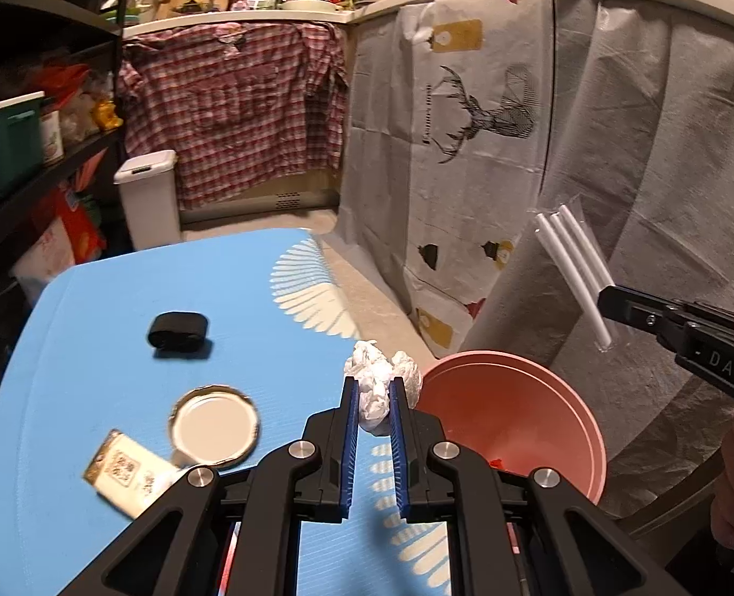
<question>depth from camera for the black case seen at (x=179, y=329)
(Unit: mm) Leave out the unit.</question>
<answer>273</answer>
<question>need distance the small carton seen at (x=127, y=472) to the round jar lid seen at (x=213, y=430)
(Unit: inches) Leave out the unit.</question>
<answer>3</answer>
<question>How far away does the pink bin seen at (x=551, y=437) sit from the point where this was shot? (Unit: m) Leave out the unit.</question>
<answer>0.35</answer>
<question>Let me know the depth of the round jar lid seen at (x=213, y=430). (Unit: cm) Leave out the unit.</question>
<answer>23</answer>
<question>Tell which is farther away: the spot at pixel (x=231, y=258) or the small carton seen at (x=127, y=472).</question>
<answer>spot at pixel (x=231, y=258)</answer>
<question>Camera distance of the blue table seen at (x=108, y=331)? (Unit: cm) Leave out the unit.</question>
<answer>30</answer>
